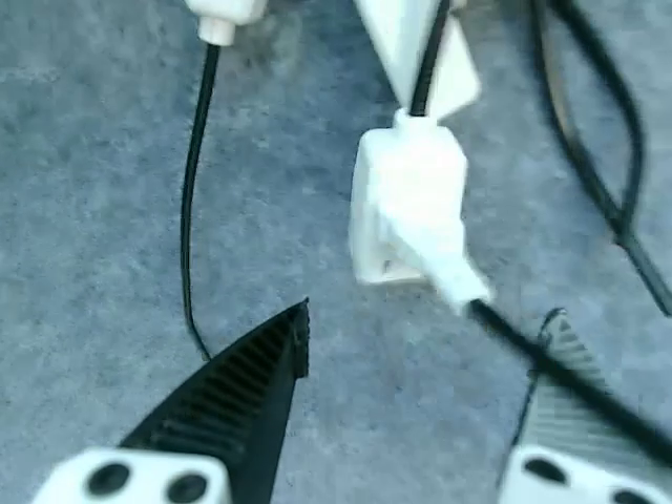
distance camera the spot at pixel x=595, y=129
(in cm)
16.1 centimetres

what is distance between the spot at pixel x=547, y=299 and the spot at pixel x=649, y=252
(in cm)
3.9 centimetres

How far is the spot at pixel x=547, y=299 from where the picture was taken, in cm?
18.9 centimetres

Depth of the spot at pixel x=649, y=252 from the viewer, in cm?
17.6 centimetres

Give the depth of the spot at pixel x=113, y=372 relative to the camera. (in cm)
23.9 centimetres

